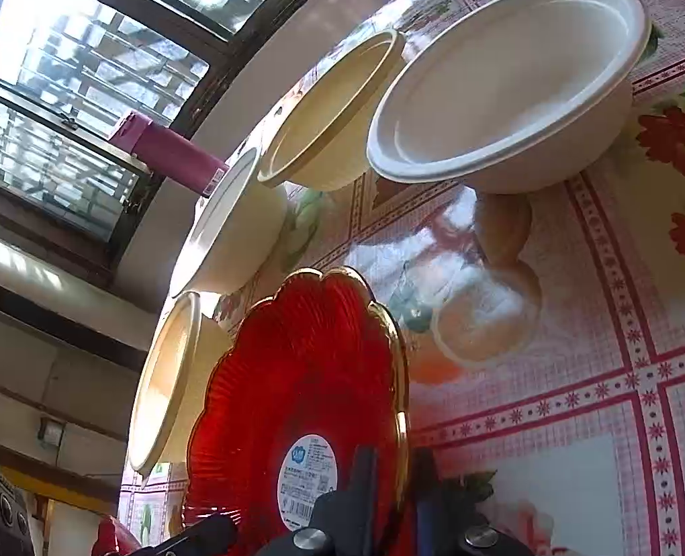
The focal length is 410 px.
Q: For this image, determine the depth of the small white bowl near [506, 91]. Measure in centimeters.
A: 16.9 centimeters or so.
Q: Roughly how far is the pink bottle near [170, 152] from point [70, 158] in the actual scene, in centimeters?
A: Looks like 149.1 centimeters.
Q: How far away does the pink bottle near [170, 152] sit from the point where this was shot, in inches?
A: I'd say 22.4 inches.
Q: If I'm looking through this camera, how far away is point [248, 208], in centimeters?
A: Close to 29.9 centimeters.
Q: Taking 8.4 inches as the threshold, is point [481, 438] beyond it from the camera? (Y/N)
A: N
